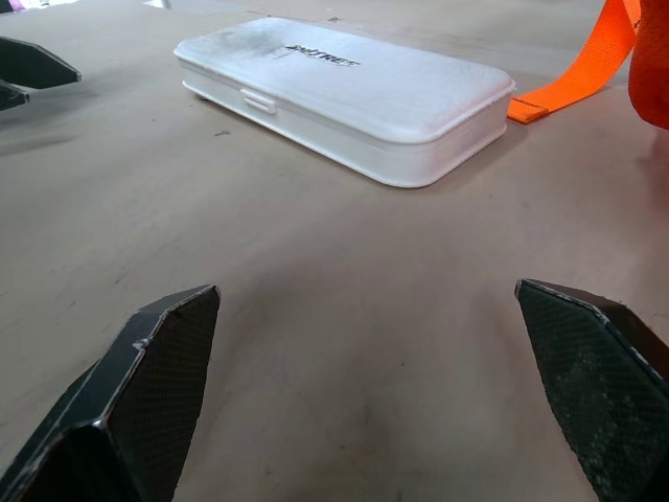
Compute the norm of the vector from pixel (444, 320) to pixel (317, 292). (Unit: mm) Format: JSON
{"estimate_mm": 40}
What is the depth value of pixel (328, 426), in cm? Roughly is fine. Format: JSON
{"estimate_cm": 10}
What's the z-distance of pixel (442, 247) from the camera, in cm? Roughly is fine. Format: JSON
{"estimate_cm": 14}
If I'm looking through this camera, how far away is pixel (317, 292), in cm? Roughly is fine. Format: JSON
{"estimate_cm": 13}
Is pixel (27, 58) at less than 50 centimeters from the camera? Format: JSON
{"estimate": true}
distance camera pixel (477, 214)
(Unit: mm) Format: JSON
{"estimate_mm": 155}
